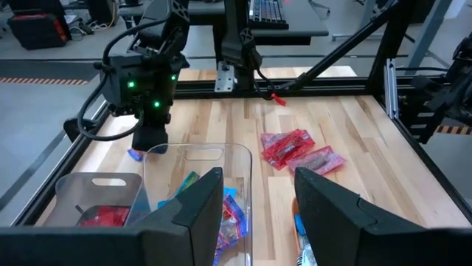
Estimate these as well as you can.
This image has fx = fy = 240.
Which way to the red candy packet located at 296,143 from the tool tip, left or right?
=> right
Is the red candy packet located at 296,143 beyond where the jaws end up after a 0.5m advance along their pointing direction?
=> nope
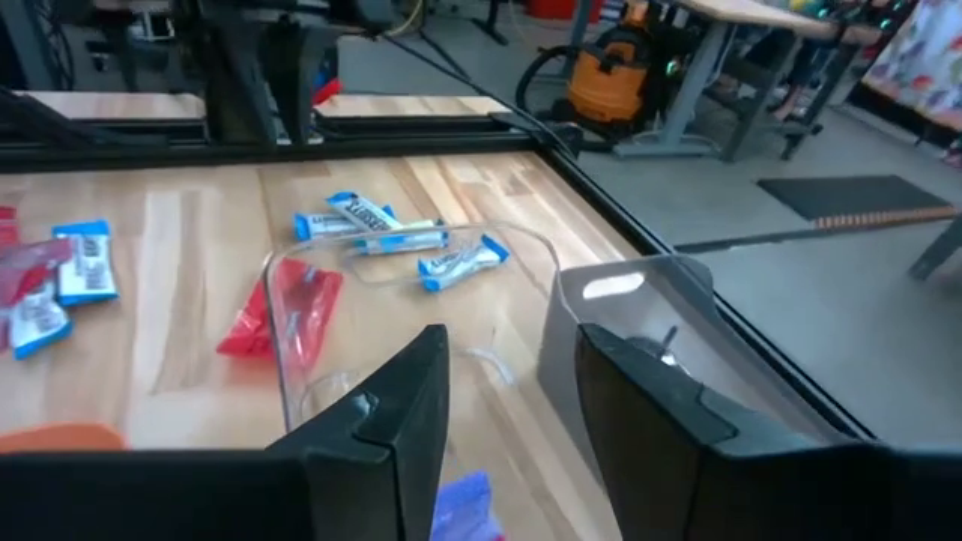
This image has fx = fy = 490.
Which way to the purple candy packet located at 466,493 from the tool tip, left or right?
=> left
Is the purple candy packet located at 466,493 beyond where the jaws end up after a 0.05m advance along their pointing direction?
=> yep
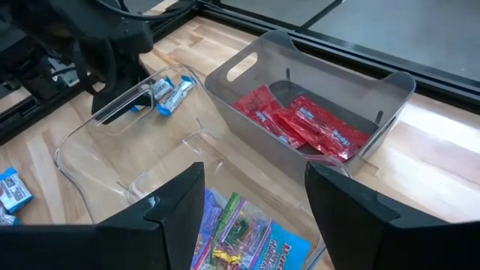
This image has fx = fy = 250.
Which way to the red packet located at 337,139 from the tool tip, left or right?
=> right
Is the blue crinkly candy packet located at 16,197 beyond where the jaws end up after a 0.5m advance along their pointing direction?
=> nope
